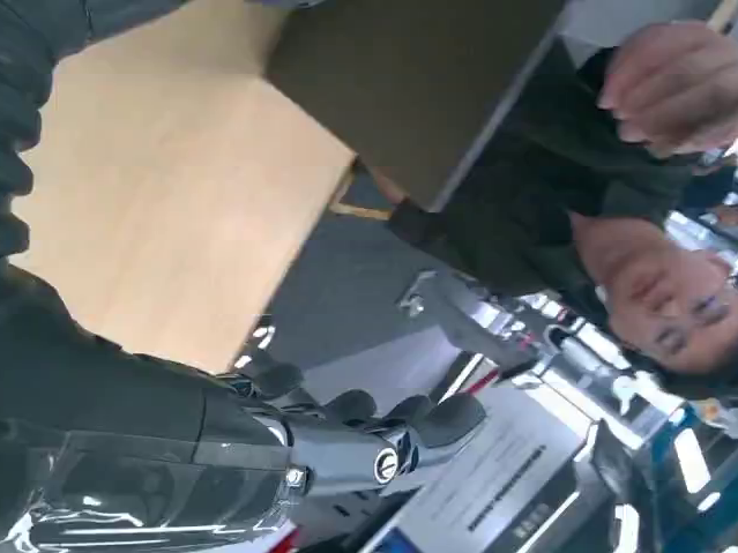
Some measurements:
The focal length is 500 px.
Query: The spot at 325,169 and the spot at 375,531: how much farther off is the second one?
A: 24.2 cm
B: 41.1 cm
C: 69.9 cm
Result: C
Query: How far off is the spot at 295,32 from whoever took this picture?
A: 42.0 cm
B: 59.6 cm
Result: A
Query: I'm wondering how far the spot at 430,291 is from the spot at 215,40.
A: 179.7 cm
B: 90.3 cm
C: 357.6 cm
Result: C
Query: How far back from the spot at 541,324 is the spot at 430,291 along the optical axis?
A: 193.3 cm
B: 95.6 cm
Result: A
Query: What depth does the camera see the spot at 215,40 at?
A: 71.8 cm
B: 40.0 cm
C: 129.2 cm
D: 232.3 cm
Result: B
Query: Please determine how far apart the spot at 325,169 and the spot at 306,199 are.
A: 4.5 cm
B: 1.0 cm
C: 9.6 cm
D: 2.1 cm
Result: A
